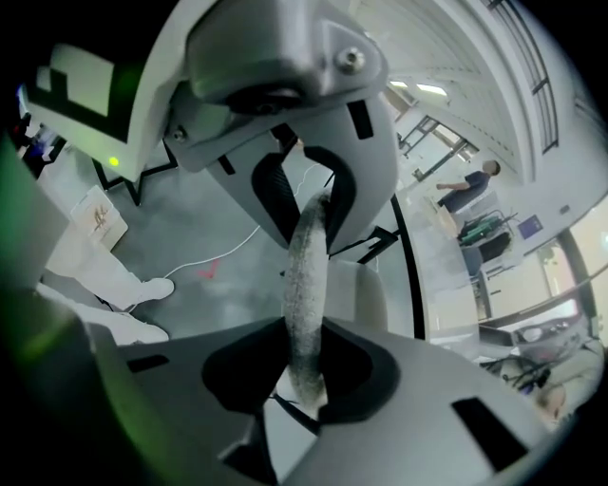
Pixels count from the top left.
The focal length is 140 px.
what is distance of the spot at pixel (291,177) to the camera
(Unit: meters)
1.353m

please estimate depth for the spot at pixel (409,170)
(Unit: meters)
3.628m

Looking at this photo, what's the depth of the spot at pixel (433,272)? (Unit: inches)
10.7in

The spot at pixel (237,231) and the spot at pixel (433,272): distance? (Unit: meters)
0.999m

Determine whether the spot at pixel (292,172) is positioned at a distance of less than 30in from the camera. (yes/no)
no

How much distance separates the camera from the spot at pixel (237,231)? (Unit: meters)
0.901m

